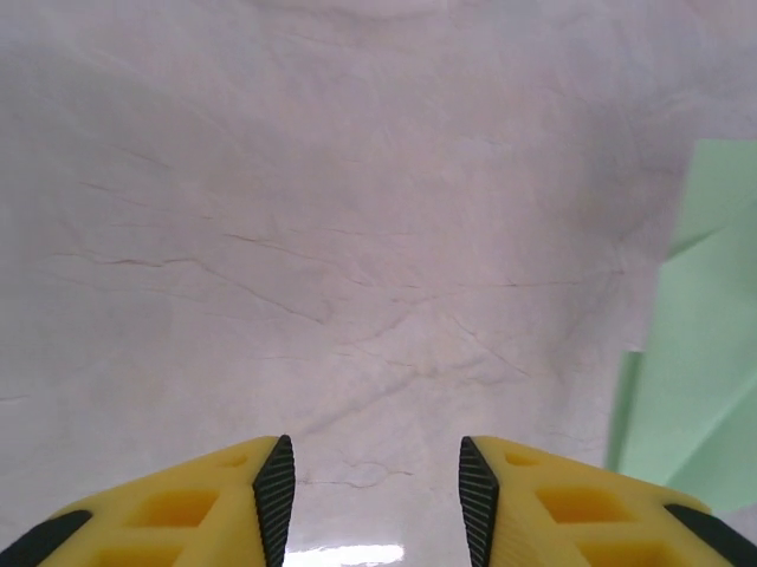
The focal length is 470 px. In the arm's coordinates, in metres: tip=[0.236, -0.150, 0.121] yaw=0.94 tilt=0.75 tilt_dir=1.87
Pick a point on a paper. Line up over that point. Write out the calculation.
Paper: at (684, 425)
Spot straight below the gripper: (242, 401)
Error right in the image: about 0.178 m
Error up in the image: about -0.015 m
Image right, in the arm's axes = (cos(yaw), sin(yaw)) = (cos(0.94), sin(0.94)) = (0.590, 0.808)
Image up, in the arm's axes = (-sin(yaw), cos(yaw)) = (-0.808, 0.590)
Move = error right * image right + error up * image up = 0.178 * (0.590, 0.808) + (-0.015) * (-0.808, 0.590) = (0.117, 0.135) m
Target = tip + move = (0.236, -0.150) + (0.117, 0.135) = (0.353, -0.015) m
Distance to move = sqrt(0.117^2 + 0.135^2) = 0.179 m
Lined up already (within 0.02 m)? 0.179 >= 0.02, so no
